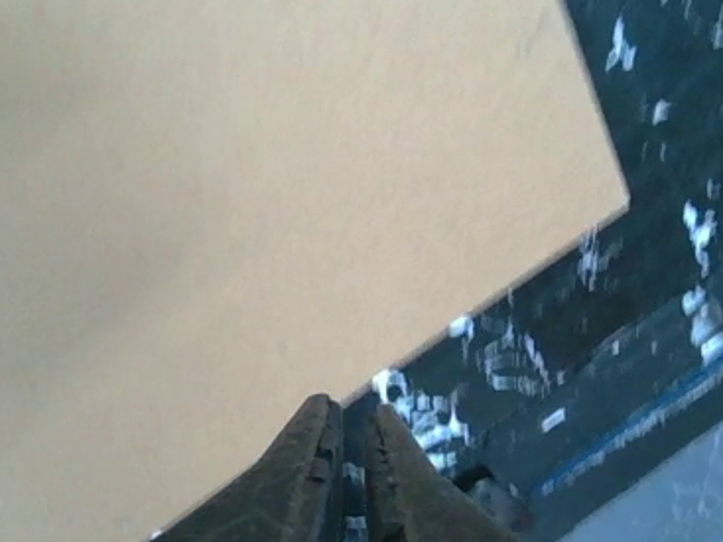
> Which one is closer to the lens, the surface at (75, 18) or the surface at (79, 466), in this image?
the surface at (75, 18)
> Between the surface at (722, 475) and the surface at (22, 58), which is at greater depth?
the surface at (722, 475)
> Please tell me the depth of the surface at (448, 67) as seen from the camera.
233 mm
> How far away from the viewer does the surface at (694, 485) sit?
486 mm
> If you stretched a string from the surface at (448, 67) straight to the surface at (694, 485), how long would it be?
353 mm
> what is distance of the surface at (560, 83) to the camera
251 mm
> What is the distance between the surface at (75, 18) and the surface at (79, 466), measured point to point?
147 mm
